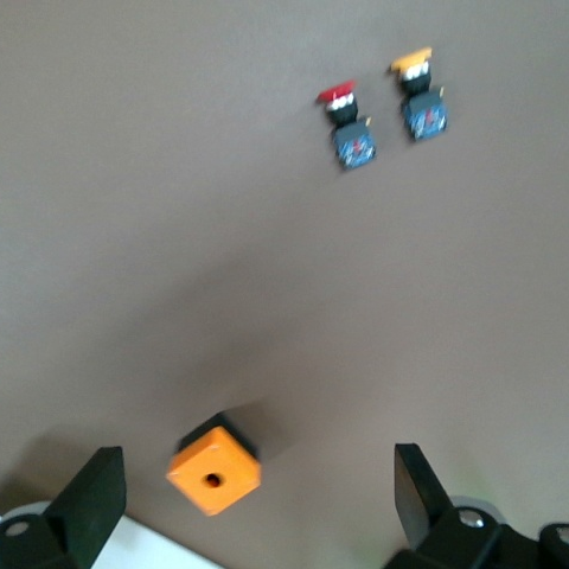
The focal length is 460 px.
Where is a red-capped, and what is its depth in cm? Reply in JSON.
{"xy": [343, 89], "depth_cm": 43.0}
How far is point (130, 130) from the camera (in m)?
0.461
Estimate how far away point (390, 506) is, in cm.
62.5
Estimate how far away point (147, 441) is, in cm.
57.7
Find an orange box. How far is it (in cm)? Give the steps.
Position in the image: (213, 471)
Edge pixels: (183, 492), (246, 448)
Size in the image = sqrt((246 - 183)^2 + (492 - 448)^2) = 77 px
Physical size ≈ 8.7 cm
Distance = focal length * physical size / size in the image = 460 * 8.7 / 77 = 52.0 cm
